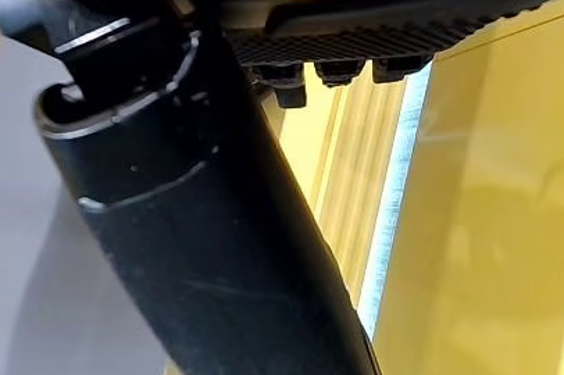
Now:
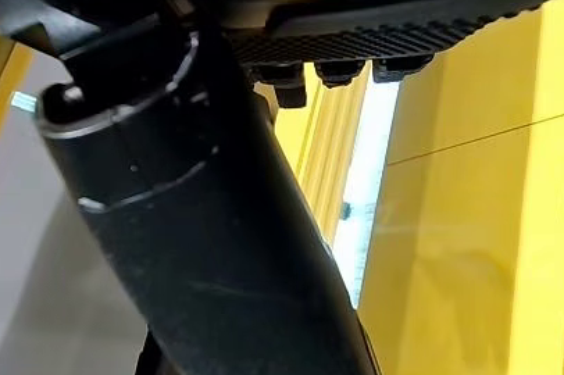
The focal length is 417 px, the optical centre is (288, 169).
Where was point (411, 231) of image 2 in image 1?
[464, 135]
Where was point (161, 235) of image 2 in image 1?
on the gripper
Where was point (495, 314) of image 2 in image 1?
[563, 222]
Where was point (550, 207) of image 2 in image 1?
out of view
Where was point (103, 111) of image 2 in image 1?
on the gripper
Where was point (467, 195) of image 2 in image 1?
[536, 89]
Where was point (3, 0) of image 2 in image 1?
on the gripper
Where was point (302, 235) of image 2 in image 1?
on the gripper
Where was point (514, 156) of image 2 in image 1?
out of view
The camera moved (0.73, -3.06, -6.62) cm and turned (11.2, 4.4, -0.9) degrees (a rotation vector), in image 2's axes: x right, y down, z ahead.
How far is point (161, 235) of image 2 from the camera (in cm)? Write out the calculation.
Match in image 1: it moves with the camera, so can't triangulate
Estimated depth ≈ 6.3 cm
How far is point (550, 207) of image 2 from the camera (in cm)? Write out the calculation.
Match in image 1: out of view, so can't triangulate
Estimated depth ≈ 55.5 cm
